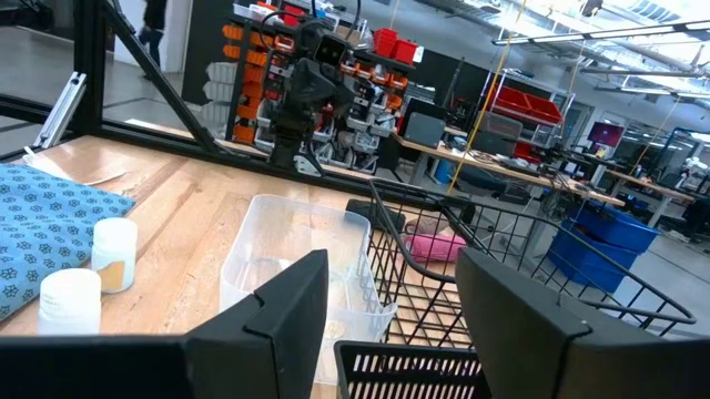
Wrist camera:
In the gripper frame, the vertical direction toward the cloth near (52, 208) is down.
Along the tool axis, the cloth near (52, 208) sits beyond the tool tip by 9.6 in.
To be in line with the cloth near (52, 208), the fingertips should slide 12.8 in to the left.
